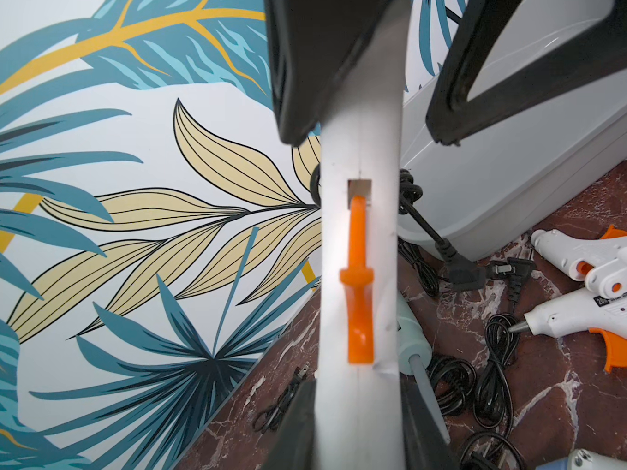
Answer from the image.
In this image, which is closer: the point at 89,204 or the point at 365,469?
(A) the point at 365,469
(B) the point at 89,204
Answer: (A)
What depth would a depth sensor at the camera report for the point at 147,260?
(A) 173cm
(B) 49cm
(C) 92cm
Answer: (B)
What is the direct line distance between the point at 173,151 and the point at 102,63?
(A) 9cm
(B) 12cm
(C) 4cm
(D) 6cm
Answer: (B)
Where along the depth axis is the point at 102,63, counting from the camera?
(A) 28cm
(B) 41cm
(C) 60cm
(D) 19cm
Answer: (B)
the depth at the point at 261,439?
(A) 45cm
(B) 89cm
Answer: (A)
